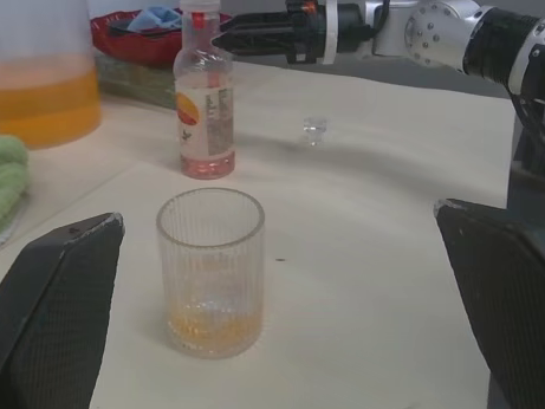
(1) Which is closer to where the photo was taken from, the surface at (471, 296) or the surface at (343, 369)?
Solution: surface at (471, 296)
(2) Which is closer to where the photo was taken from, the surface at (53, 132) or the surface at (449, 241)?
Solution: surface at (449, 241)
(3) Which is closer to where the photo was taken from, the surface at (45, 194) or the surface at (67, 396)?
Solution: surface at (67, 396)
